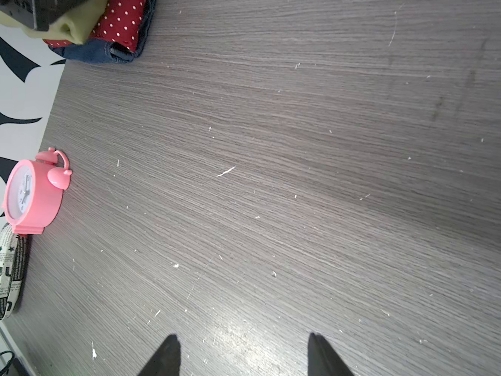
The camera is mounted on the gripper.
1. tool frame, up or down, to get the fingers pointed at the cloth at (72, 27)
up
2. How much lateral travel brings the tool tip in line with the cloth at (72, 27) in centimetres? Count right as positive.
-20.4
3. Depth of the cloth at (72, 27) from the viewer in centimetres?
29.8
